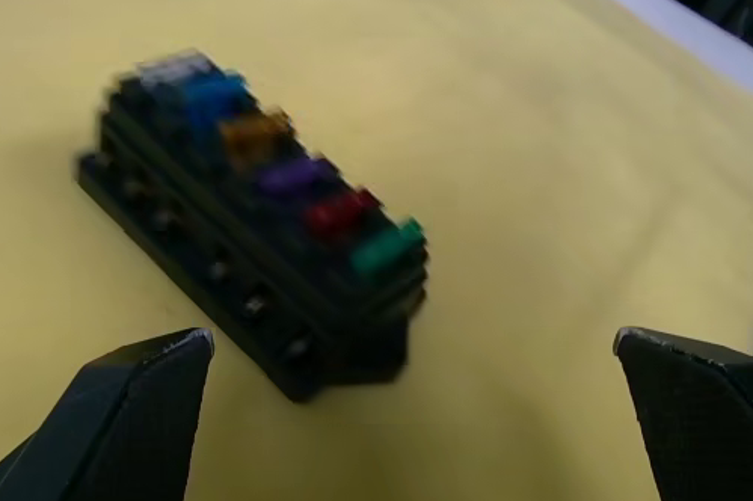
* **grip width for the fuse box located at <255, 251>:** 55 millimeters.
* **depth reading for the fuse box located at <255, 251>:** 153 millimeters.
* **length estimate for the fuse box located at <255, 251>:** 112 millimeters.
